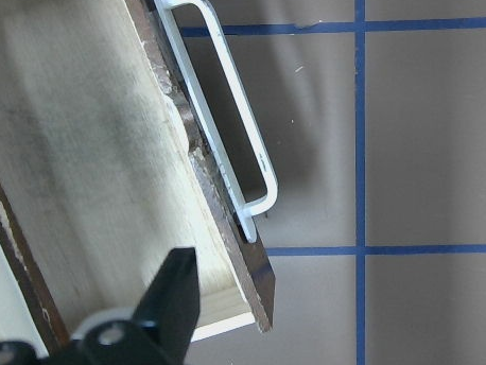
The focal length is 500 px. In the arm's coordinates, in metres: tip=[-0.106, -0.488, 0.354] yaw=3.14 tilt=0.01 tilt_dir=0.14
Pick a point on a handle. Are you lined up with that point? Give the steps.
Handle: pixel (167, 3)
Where the gripper would land: (334, 102)
Offset right in the image ≈ -0.112 m
Offset up in the image ≈ 0.090 m
Image right, in the arm's axes = (cos(yaw), sin(yaw)) = (cos(3.14), sin(3.14)) = (-1.000, 0.002)
Image up, in the arm's axes = (-sin(yaw), cos(yaw)) = (-0.002, -1.000)
Move = offset right × image right + offset up × image up = -0.112 × (-1.000, 0.002) + 0.090 × (-0.002, -1.000) = (0.112, -0.090) m
New position = tip + move = (-0.106, -0.488) + (0.112, -0.090) = (0.006, -0.578) m
Distance to move = √(0.112² + (-0.090)²) = 0.144 m
Lined up (within 0.02 m)? 0.144 ≥ 0.02, so no
